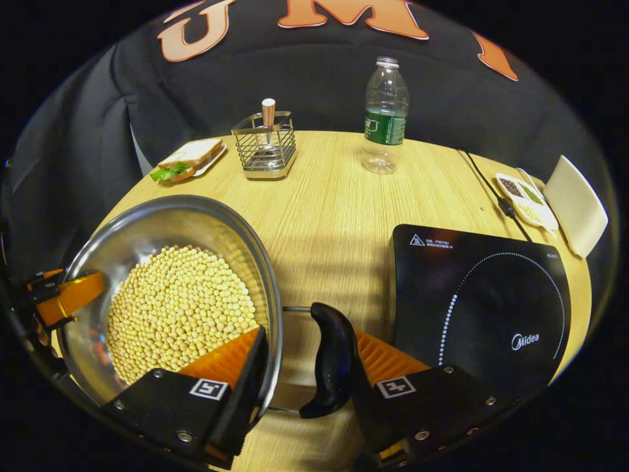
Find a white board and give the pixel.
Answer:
(577,204)

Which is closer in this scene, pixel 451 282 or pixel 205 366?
pixel 205 366

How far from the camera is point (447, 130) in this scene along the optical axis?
1.383 ft

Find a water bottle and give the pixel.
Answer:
(383,118)

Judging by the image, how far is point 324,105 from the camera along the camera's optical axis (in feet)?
1.537

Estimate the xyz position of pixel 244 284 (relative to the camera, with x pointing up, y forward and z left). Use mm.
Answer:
(-51, 182, 64)

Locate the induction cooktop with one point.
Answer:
(481, 307)

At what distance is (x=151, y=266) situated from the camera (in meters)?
0.194

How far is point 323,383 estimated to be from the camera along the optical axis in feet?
0.277

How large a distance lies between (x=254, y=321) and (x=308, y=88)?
587 millimetres

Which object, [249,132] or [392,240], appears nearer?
[392,240]

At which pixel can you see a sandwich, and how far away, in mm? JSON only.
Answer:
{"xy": [187, 160], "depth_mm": 331}

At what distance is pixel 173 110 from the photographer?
18.93 inches

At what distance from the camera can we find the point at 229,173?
0.358 m

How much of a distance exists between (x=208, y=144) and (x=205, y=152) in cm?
5.2

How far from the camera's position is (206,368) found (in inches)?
2.94

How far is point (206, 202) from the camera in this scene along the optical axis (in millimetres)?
168

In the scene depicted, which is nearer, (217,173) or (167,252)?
(167,252)

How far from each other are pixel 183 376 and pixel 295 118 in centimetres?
64.3

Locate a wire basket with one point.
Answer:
(265, 147)

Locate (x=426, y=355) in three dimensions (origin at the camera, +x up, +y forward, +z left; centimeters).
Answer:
(-9.0, 10.5, -7.8)

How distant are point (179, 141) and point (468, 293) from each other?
898mm

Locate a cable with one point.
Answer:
(485, 180)
